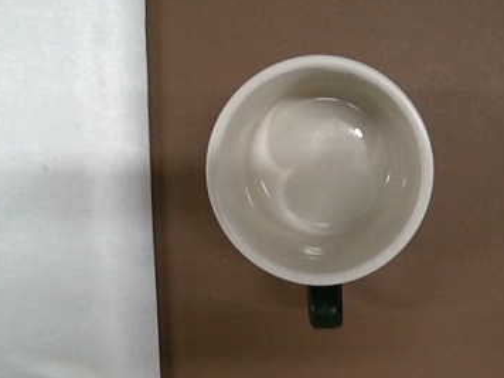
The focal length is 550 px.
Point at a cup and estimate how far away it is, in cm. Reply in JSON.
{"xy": [319, 164], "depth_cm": 30.9}
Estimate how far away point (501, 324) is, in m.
0.33
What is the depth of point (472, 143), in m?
0.31
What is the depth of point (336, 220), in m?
0.31
